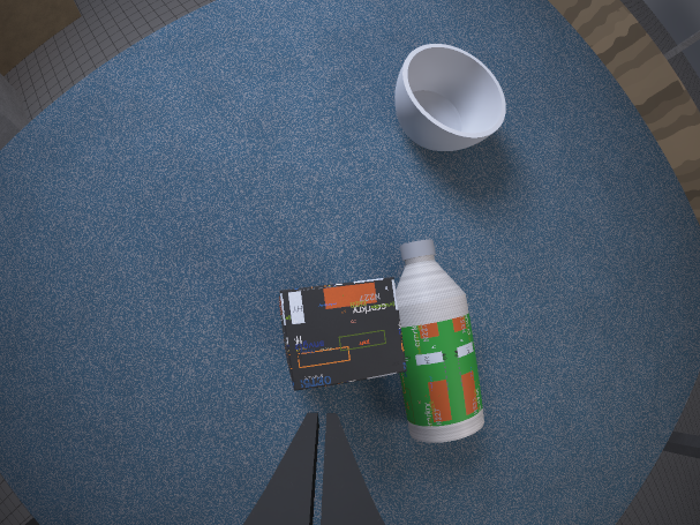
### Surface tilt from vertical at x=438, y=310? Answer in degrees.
80

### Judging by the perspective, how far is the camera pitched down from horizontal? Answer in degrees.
76

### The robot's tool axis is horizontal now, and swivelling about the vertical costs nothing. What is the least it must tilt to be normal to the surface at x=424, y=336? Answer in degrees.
56

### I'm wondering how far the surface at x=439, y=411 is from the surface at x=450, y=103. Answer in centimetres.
32.9

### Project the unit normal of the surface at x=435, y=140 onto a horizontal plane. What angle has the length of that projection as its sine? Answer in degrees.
80

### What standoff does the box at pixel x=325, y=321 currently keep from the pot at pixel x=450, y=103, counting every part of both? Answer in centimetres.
15.9

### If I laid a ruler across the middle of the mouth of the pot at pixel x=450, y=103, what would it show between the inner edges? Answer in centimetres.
10.4

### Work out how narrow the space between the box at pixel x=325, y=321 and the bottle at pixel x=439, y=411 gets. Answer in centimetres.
2.8

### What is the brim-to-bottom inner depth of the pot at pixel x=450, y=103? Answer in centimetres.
6.3

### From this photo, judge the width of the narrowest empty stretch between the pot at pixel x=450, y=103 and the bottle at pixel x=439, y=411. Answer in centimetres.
9.7

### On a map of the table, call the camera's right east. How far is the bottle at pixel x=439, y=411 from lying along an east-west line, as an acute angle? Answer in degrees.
80

